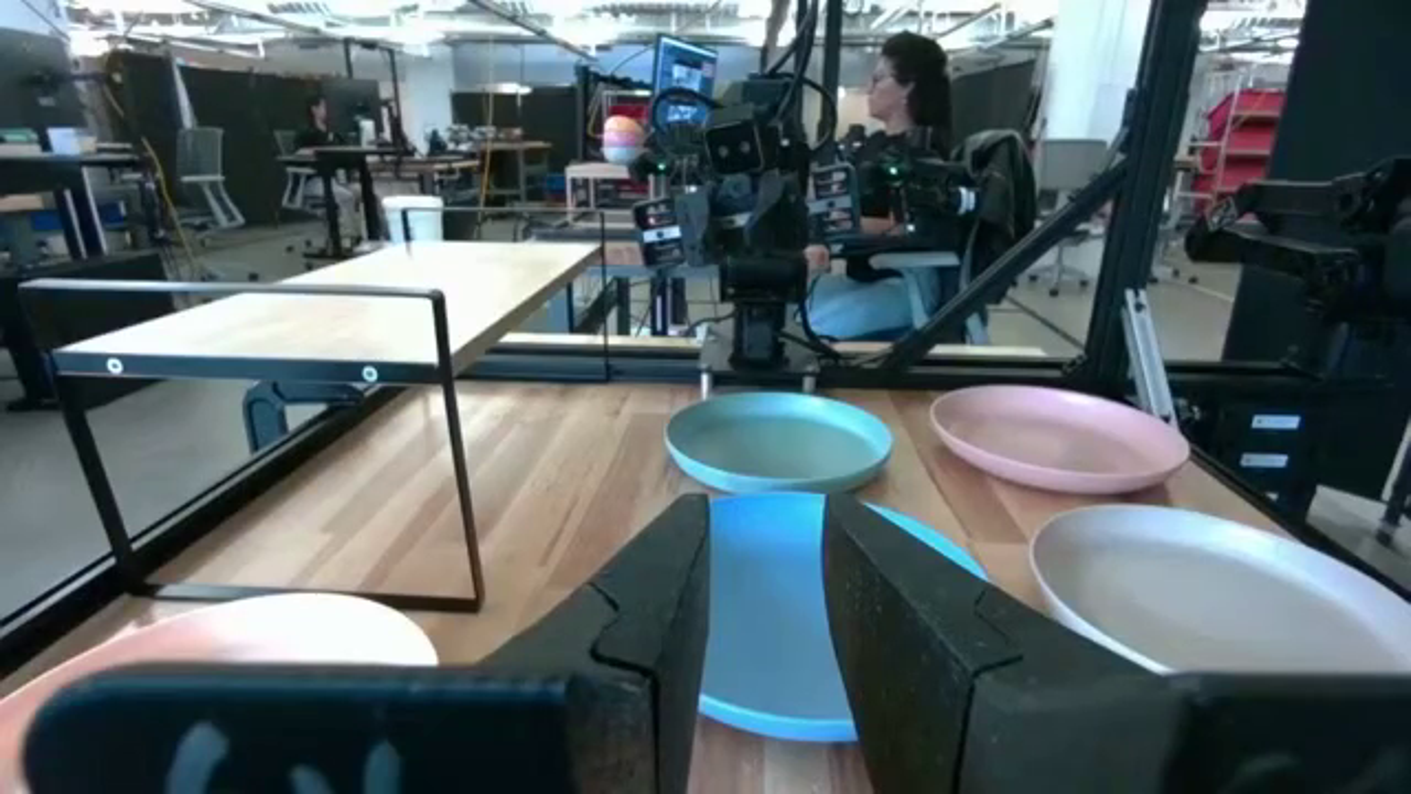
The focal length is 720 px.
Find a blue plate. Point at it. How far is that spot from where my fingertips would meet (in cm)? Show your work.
Where the fingertips would meet: pixel (776, 528), depth ≈ 11.0 cm
Blue plate: pixel (757, 442), depth ≈ 61.8 cm
Ahead = object depth - fingertip depth = 61.8 - 11.0 = 50.8 cm
Right of the fingertips ≈ 3.0 cm
Down from the fingertips ≈ 1.4 cm
Distance = sqrt(ahead^2 + right^2 + down^2) = sqrt(50.8^2 + 3.0^2 + 1.4^2) = 50.9 cm
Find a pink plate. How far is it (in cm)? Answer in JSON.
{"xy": [1054, 440], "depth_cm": 63.9}
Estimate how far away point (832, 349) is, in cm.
78.4
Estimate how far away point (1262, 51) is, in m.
3.843
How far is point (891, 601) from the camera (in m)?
0.077
